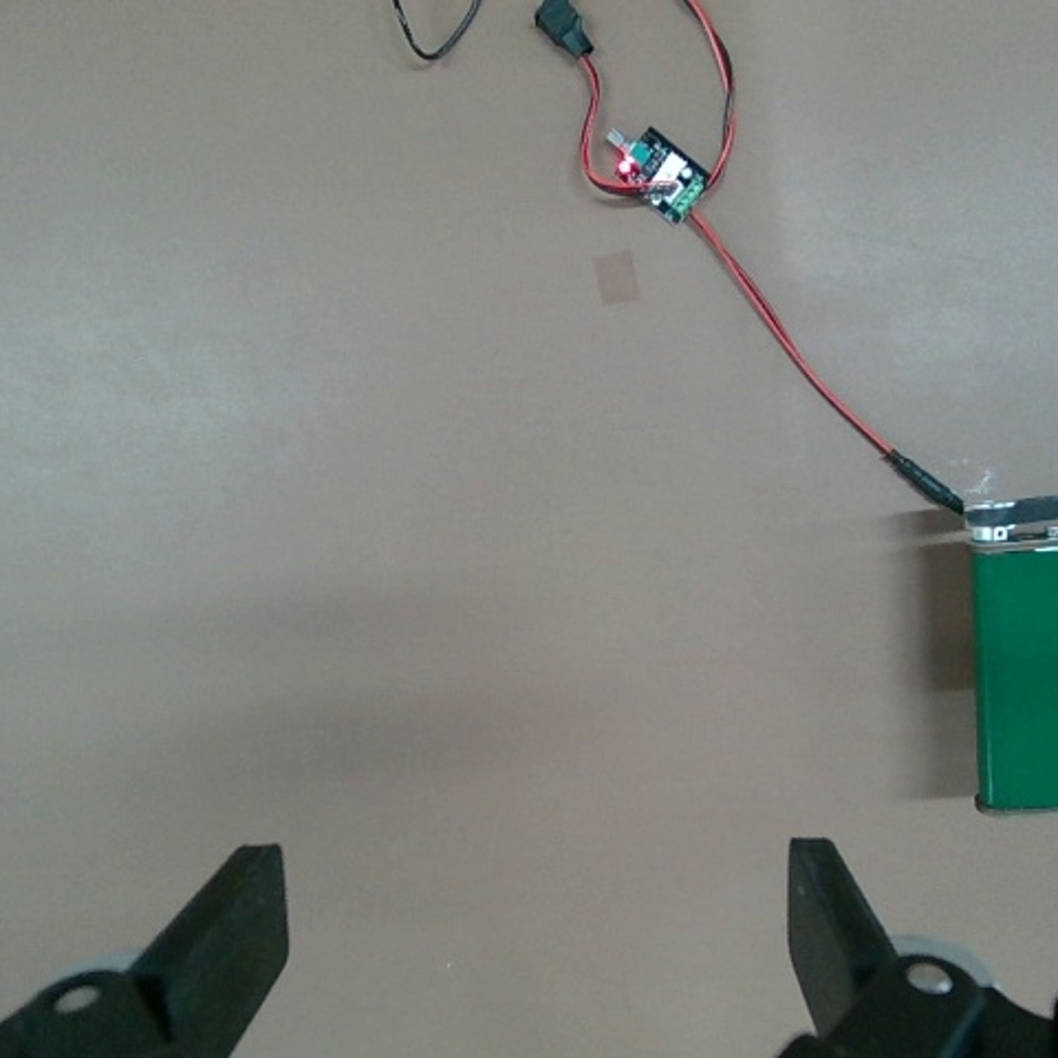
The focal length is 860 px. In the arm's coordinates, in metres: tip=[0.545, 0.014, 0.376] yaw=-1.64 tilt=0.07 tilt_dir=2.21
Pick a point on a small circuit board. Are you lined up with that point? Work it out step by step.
Small circuit board: at (655, 159)
Going straight down, the gripper lands at: (613, 555)
Error right in the picture ≈ 0.029 m
Error up in the picture ≈ 0.239 m
Picture right, in the arm's axes = (cos(yaw), sin(yaw)) = (cos(-1.64), sin(-1.64)) = (-0.069, -0.998)
Picture up, in the arm's axes = (-sin(yaw), cos(yaw)) = (0.998, -0.069)
Move = error right × picture right + error up × picture up = 0.029 × (-0.069, -0.998) + 0.239 × (0.998, -0.069) = (0.237, -0.045) m
New position = tip + move = (0.545, 0.014) + (0.237, -0.045) = (0.782, -0.031) m
Length of the move = √(0.237² + (-0.045)²) = 0.241 m
Lined up (within 0.02 m)? 0.241 ≥ 0.02, so no
